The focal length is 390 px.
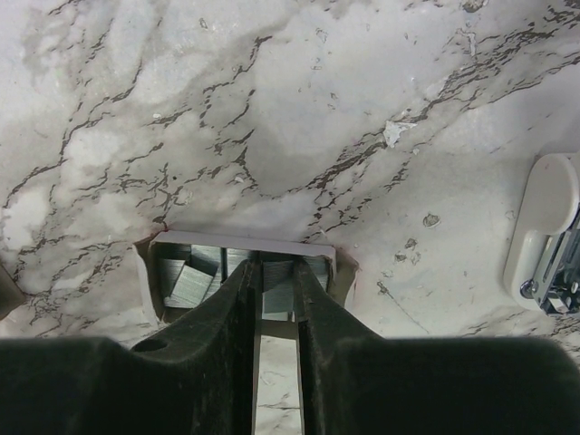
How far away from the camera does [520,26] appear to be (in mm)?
115

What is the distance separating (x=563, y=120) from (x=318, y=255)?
93 millimetres

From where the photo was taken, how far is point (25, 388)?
0.032 metres

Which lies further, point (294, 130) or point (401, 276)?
point (401, 276)

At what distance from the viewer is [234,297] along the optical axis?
0.103 metres

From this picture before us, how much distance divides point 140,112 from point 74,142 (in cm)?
2.9

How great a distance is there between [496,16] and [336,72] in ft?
0.159

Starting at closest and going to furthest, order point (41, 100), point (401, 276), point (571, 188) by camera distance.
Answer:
point (571, 188) < point (41, 100) < point (401, 276)

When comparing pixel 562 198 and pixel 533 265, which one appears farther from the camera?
pixel 533 265

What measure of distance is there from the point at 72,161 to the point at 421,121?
12.5 cm

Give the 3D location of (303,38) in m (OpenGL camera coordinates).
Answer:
(0.004, 0.055, -0.120)

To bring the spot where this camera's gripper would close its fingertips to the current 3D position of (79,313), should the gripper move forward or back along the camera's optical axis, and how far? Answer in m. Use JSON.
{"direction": "forward", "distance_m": 0.031}

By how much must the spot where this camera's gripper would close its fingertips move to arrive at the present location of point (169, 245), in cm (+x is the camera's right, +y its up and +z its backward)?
(-4.2, 0.9, -0.3)

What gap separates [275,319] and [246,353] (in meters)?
0.065

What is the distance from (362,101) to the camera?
12.8 cm

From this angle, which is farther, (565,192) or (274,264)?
(274,264)

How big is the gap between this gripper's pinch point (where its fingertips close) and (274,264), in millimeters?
3

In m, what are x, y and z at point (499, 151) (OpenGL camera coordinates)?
(0.071, 0.022, -0.133)

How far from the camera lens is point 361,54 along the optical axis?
121 millimetres

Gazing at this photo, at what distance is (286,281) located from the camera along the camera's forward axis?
15.6 centimetres

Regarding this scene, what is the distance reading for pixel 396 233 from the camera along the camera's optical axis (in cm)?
15.0

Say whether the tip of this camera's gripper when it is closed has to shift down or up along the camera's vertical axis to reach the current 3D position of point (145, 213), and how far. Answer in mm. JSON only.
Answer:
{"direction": "up", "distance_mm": 21}

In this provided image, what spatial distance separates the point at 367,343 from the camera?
0.034m

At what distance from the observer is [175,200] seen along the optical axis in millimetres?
149

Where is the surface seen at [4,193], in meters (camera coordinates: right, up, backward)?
(-0.111, 0.009, -0.152)

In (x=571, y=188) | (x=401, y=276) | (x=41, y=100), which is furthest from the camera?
(x=401, y=276)

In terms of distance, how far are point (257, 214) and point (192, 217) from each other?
2.5cm
